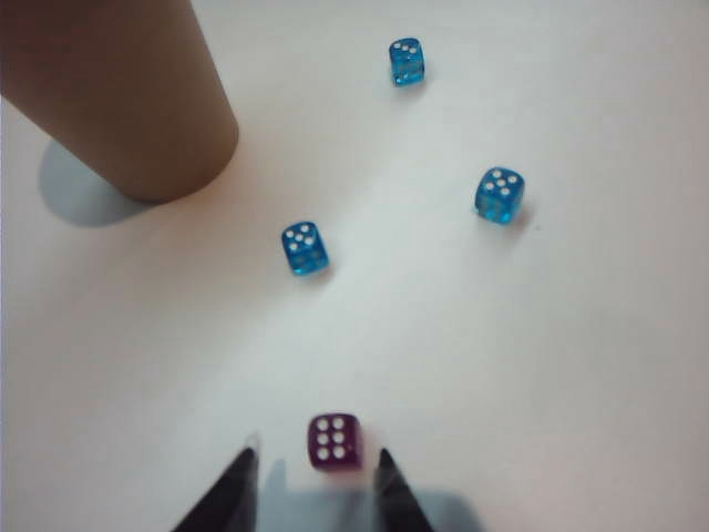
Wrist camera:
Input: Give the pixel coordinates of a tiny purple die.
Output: (334, 442)
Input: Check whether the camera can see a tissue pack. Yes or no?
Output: No.
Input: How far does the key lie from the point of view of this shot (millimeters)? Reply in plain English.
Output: I can't see the key here.
